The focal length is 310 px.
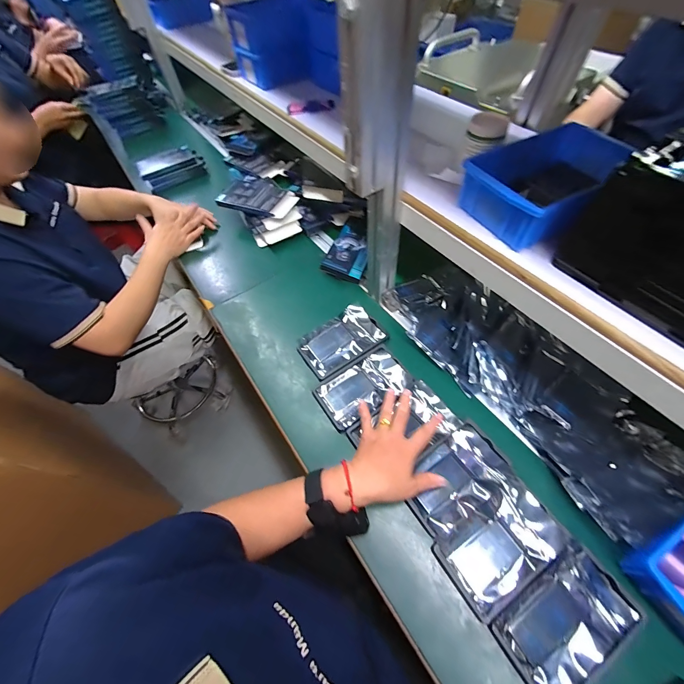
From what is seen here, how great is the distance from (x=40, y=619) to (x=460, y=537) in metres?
0.419

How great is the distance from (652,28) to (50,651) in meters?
1.492

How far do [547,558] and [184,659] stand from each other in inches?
16.94

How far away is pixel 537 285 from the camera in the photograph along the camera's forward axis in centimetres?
36.5

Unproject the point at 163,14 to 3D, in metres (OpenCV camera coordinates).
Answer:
(-0.575, -1.057, 1.000)

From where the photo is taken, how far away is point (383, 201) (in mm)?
463

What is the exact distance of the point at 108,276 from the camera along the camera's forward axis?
0.818m

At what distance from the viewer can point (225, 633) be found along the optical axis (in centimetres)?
19.5

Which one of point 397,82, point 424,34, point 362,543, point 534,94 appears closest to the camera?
point 397,82

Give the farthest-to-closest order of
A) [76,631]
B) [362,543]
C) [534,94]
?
[534,94]
[362,543]
[76,631]

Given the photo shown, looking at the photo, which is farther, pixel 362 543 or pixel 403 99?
pixel 362 543

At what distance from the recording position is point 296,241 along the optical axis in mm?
781

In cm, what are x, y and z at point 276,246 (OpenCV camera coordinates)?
(-16.5, -23.9, 77.7)

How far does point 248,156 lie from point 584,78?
1145 millimetres

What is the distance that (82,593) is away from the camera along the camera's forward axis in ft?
0.569

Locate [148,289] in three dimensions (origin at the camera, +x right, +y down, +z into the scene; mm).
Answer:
(-430, -116, 687)

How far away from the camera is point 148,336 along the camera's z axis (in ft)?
2.814

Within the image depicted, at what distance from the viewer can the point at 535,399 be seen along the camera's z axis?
1.589ft

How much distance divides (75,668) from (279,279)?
2.117 ft

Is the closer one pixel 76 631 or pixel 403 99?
pixel 76 631

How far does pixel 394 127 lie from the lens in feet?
1.275

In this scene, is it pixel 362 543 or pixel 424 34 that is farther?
pixel 424 34

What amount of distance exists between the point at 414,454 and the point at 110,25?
1.728 m
